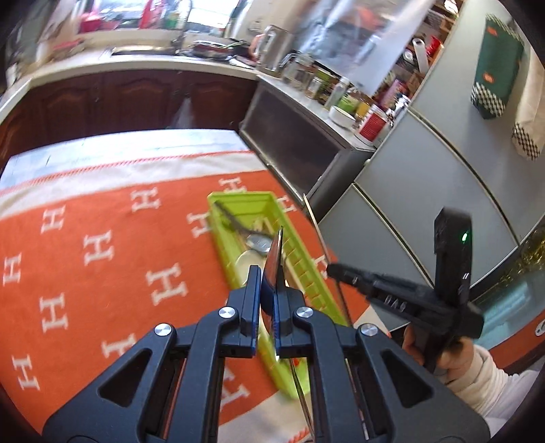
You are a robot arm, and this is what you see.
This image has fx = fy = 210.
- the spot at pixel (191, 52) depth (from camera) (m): 0.83
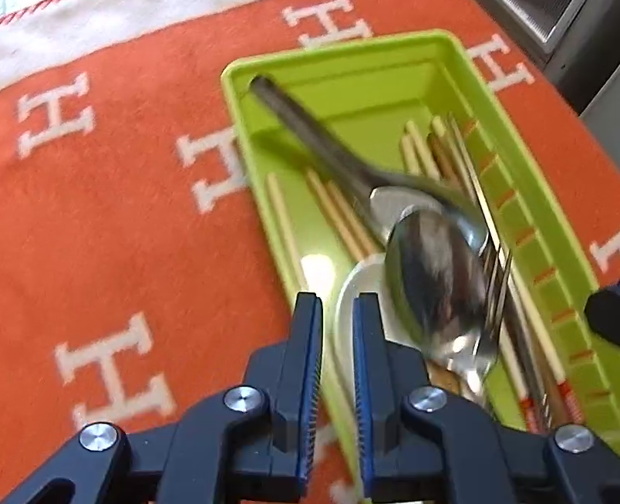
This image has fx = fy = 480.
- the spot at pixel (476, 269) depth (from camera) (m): 0.18
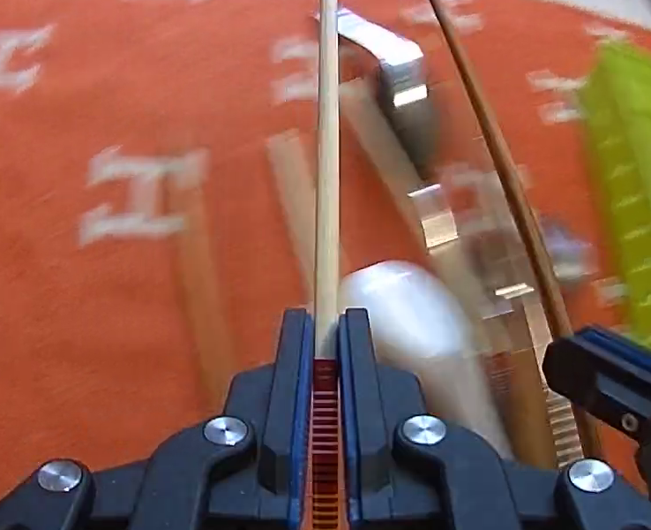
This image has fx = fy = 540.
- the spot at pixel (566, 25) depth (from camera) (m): 0.37
